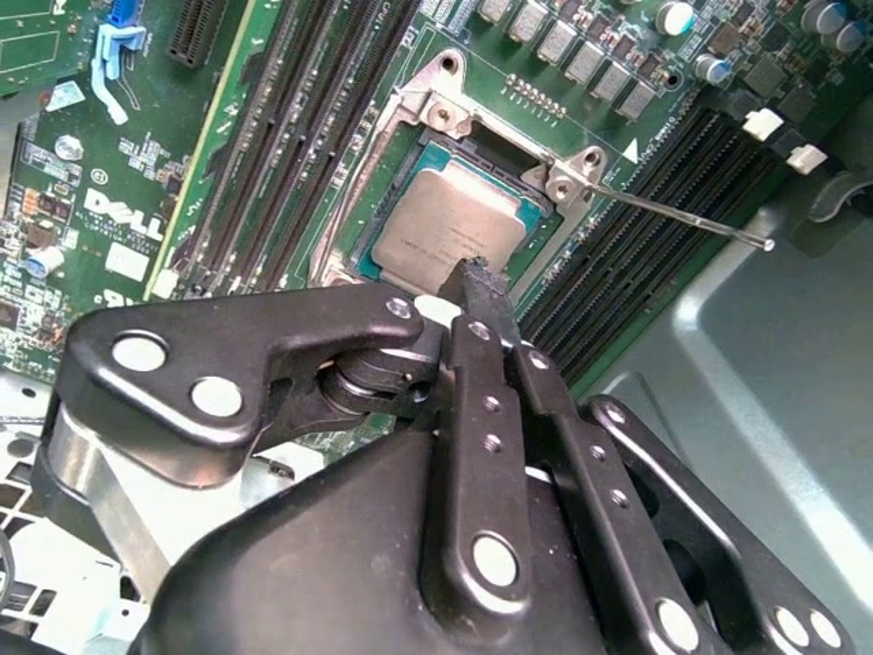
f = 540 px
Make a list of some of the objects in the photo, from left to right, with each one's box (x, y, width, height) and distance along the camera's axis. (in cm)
green motherboard: [0, 0, 873, 394], 17.0 cm
silver cylindrical capacitor: [23, 247, 41, 33], 18.5 cm
silver cylindrical capacitor: [55, 135, 30, 26], 17.0 cm
blue plastic clip: [91, 23, 56, 103], 14.2 cm
black RAM slot: [168, 0, 61, 68], 14.5 cm
black RAM slot: [181, 0, 130, 277], 18.4 cm
black RAM slot: [206, 0, 136, 282], 15.3 cm
black RAM slot: [231, 0, 151, 280], 16.7 cm
black RAM slot: [256, 0, 164, 291], 16.0 cm
metal CPU socket bracket: [311, 49, 296, 239], 16.2 cm
black RAM slot: [522, 106, 256, 277], 18.0 cm
silver cylindrical capacitor: [694, 55, 39, 31], 15.8 cm
silver cylindrical capacitor: [821, 20, 48, 35], 15.4 cm

